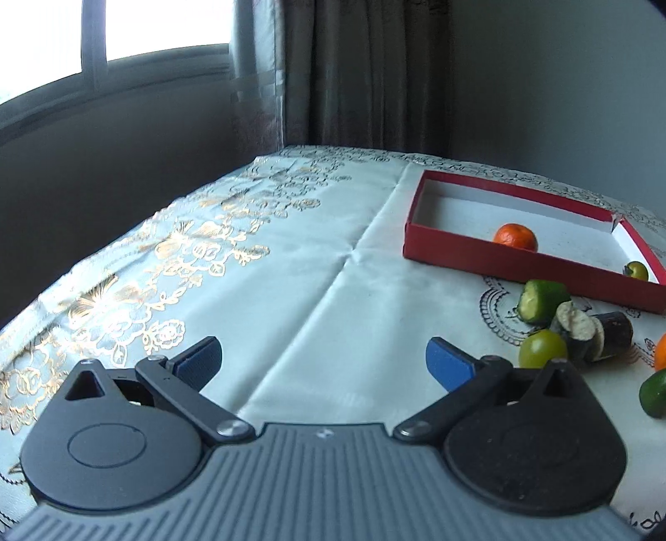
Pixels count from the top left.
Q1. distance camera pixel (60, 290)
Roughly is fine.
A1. I'd say 238 millimeters.

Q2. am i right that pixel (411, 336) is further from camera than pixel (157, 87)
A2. no

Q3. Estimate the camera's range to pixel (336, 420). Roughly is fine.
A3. Around 145 millimeters.

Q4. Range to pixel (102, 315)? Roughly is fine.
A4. 208 millimeters, roughly.

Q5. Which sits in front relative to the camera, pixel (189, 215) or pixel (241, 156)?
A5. Pixel (189, 215) sits closer.

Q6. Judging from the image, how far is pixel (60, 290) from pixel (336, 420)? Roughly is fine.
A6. Roughly 303 millimeters in a straight line.

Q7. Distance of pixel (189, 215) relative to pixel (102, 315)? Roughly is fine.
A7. About 189 millimeters.

